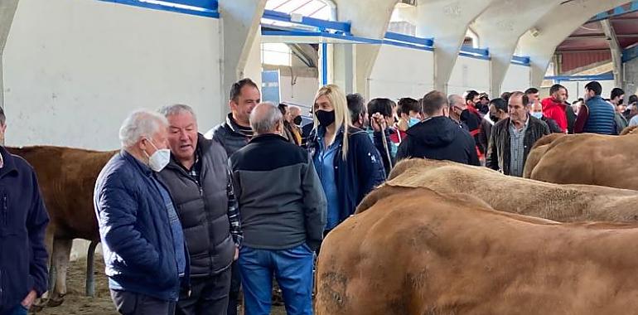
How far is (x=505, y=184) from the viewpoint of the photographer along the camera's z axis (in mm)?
4832

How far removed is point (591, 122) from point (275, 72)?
19.6ft

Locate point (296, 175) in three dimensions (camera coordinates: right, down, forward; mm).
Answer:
(-134, 105, 4891)

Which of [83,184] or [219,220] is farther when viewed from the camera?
[83,184]

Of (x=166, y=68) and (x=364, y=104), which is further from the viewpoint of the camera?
(x=166, y=68)

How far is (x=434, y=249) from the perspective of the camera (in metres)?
3.05

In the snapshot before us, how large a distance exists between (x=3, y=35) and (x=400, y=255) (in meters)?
6.53

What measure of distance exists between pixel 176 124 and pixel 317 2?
44.9ft

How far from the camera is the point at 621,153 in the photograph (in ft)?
19.7

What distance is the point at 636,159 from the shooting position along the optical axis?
233 inches

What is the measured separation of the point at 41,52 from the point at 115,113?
1432 millimetres

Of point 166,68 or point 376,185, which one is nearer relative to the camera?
point 376,185

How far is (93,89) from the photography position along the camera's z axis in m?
10.1

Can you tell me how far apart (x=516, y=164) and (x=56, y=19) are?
542 centimetres

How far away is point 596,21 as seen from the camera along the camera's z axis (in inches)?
1163

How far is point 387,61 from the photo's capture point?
1833 centimetres

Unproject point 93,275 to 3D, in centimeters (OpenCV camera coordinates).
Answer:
(-211, 110, 775)

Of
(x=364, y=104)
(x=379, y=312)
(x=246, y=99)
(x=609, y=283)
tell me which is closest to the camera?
(x=609, y=283)

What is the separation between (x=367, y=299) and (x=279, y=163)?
1.76m

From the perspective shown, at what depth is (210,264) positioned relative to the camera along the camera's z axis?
426 centimetres

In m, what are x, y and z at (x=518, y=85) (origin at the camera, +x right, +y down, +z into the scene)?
(6.18, -2.22, 25.73)

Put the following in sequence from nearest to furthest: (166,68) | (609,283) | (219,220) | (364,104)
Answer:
(609,283), (219,220), (364,104), (166,68)

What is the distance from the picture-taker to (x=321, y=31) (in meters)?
14.8
